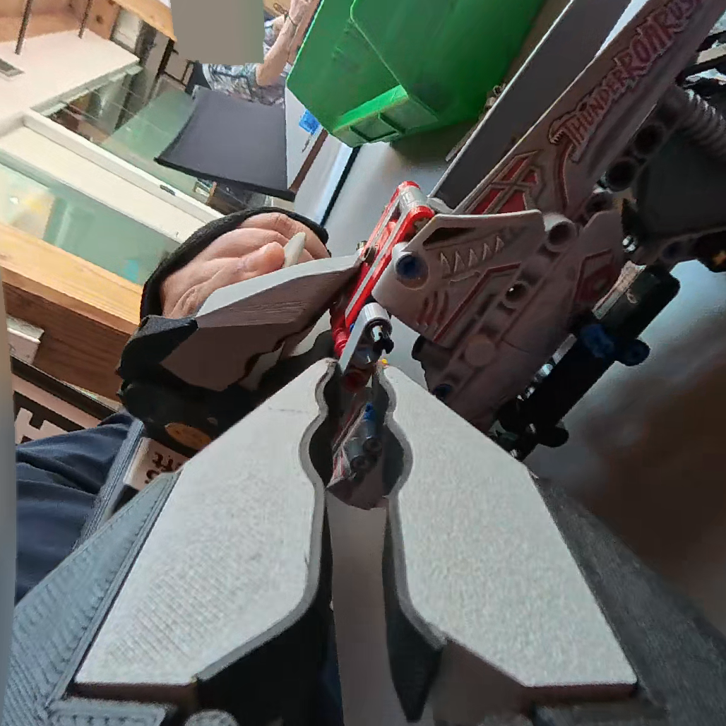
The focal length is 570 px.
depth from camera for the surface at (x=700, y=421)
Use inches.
Depth: 6.2 in.

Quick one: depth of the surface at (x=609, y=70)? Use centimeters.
It's roughly 12.1 cm from the lens.

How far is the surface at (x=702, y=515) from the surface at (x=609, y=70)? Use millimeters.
Estimated: 107 mm.

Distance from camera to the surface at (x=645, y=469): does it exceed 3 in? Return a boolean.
True

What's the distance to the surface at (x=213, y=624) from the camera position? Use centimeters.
The surface at (x=213, y=624) sits about 6.7 cm away.

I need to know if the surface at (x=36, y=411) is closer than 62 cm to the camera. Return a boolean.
False

